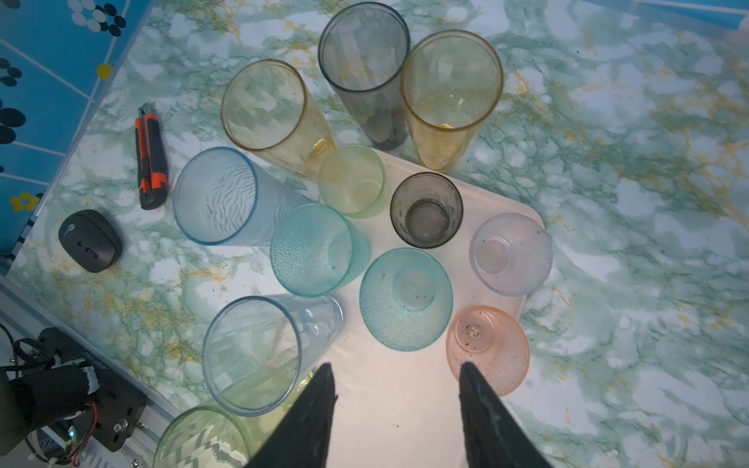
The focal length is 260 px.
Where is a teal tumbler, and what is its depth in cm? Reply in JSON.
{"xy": [318, 246], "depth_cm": 23.5}
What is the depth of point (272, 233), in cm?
26.5
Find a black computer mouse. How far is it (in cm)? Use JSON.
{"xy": [89, 239], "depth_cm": 37.8}
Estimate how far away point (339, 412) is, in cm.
32.2
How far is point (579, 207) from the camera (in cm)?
32.0
